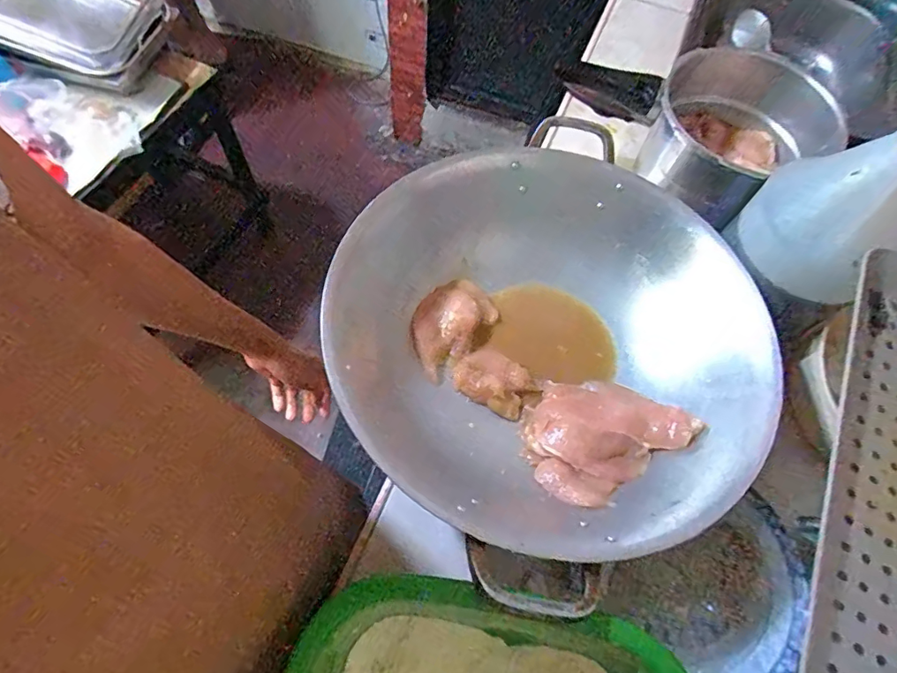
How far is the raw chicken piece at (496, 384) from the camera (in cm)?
56.7
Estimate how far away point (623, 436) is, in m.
0.50
